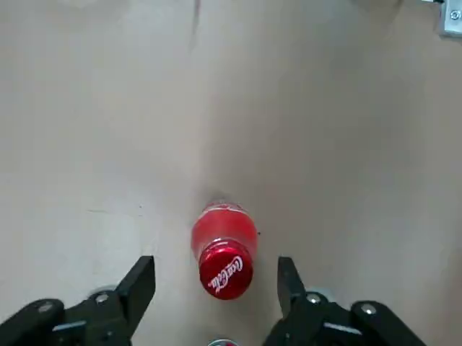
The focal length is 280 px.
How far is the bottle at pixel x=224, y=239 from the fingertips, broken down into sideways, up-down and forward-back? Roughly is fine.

right by 0 cm, up by 2 cm and back by 1 cm

